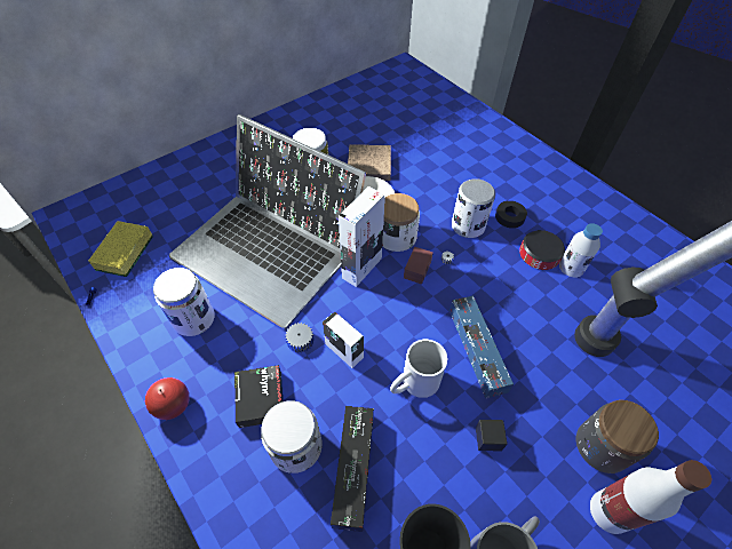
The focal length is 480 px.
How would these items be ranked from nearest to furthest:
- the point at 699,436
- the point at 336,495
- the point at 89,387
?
the point at 336,495 → the point at 699,436 → the point at 89,387

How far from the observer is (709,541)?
700 mm

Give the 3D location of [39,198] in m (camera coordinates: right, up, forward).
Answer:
(-0.727, 0.169, 1.064)

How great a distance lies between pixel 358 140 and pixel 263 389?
702mm

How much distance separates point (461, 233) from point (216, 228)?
20.79 inches

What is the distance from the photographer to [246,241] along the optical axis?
1.011m

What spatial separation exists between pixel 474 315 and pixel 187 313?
51.1 centimetres

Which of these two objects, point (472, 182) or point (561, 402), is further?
point (472, 182)

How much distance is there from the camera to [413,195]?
1113 millimetres

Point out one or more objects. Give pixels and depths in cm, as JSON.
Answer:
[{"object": "jar", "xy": [183, 301], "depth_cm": 80.6}, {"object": "box", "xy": [361, 236], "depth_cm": 85.7}, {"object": "block", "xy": [491, 435], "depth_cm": 75.1}, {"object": "can", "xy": [472, 207], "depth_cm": 95.8}]

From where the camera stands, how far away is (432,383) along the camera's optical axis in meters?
0.782

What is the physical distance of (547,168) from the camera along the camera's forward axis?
3.834 ft

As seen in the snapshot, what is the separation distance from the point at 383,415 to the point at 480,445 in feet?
0.536

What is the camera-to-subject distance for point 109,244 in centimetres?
97.9

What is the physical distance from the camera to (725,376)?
0.852m

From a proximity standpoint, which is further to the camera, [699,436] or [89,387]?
[89,387]

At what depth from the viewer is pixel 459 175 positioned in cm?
115.3

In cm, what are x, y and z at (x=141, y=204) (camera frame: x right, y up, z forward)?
(-51.3, 16.0, 109.1)
